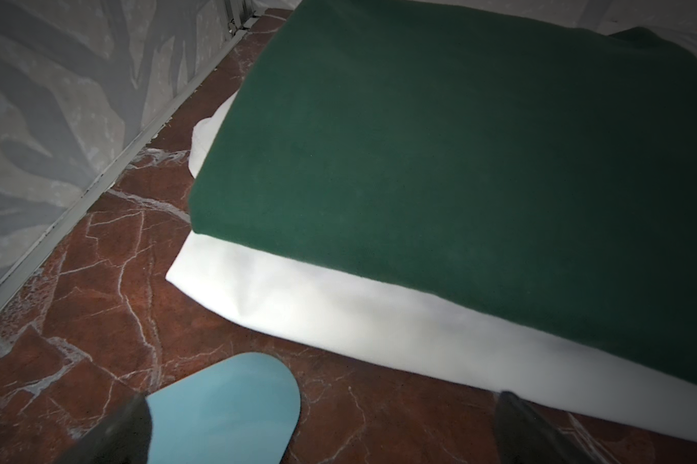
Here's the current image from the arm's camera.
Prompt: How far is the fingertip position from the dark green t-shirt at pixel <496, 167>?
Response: 11.5 centimetres

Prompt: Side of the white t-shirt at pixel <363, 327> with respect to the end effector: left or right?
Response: right

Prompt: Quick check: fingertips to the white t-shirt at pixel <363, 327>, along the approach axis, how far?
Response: 5.7 centimetres

